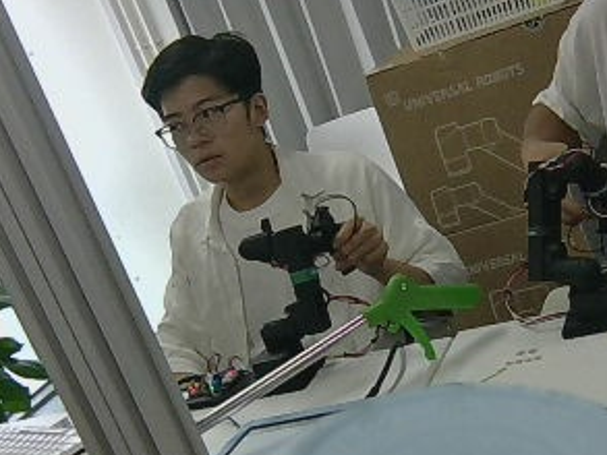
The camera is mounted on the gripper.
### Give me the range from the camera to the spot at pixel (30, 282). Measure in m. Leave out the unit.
0.55

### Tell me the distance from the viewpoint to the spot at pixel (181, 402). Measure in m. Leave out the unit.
0.58

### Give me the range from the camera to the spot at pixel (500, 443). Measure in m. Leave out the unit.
0.12

